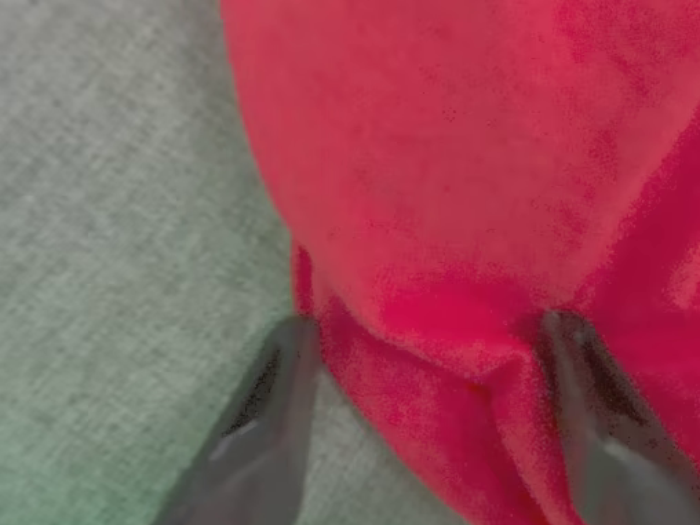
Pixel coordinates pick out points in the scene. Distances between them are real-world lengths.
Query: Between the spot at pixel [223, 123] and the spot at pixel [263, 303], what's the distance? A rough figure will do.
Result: ~1 in.
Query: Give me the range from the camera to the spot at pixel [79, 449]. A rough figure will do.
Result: ~4 in.
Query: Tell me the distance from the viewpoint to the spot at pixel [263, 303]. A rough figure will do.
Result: ~4 in.
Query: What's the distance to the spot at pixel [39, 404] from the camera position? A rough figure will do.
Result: ~4 in.
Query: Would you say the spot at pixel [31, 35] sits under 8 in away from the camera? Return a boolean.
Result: True
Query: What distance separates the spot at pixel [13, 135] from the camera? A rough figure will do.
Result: ~4 in.
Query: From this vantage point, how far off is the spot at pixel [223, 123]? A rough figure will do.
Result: ~4 in.
